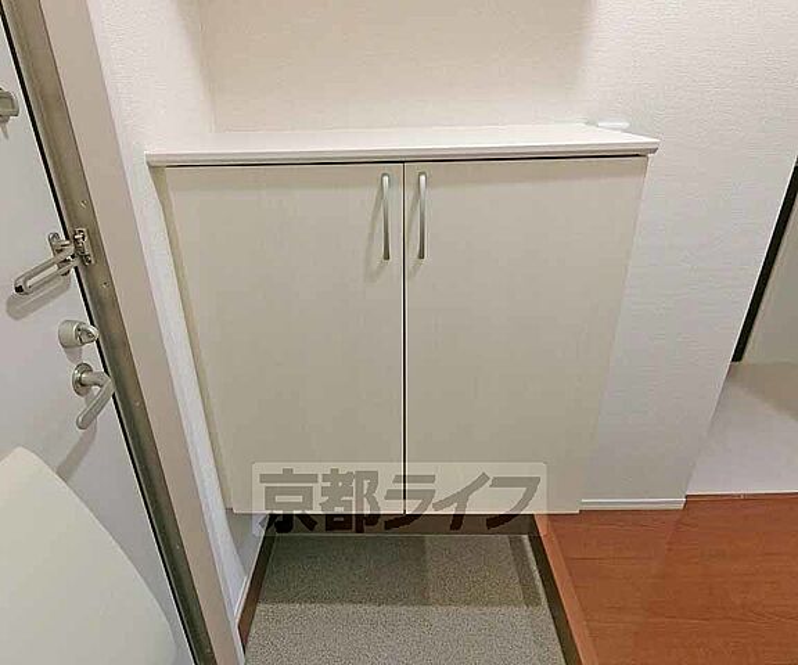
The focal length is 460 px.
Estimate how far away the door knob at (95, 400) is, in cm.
74.7
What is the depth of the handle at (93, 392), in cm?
74.7
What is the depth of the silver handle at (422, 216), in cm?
81.1
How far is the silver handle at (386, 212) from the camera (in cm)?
81.2
